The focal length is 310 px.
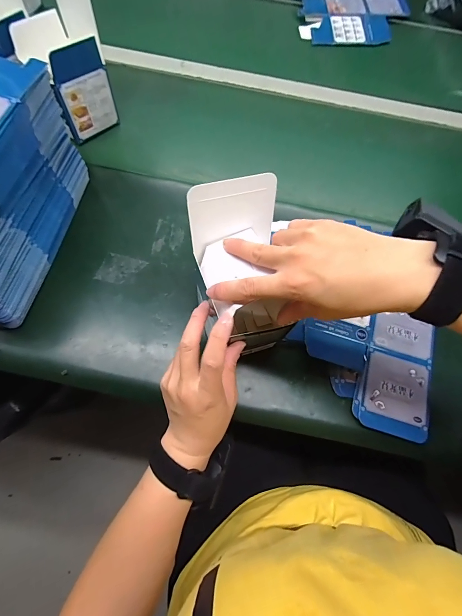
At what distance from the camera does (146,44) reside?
0.583 m

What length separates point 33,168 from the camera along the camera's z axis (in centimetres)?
34.7

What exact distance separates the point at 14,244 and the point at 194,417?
0.278m

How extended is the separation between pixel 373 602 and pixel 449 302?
187 millimetres

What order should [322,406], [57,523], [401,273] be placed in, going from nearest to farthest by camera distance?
[401,273]
[322,406]
[57,523]

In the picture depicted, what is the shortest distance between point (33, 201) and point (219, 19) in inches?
22.14

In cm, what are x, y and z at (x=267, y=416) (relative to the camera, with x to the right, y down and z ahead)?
(4.3, 12.7, 36.6)

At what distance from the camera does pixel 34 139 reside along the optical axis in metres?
0.336

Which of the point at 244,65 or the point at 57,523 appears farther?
the point at 57,523

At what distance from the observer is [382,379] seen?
372mm

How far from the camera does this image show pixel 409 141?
536 millimetres

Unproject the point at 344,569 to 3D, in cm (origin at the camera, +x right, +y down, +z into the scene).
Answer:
(7.7, 17.6, 21.3)

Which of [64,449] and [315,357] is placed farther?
[64,449]

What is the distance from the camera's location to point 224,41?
2.043 ft

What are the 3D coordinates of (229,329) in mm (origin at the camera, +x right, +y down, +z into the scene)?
(-1, 18, 260)

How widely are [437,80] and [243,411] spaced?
0.854 metres

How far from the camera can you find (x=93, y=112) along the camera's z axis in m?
0.464

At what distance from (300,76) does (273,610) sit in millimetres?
806

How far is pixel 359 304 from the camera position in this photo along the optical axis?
210mm

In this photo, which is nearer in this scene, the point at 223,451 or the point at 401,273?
the point at 401,273

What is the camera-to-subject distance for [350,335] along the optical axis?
0.388 metres

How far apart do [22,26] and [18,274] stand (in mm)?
328

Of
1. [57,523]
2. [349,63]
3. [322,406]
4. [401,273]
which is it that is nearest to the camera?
[401,273]
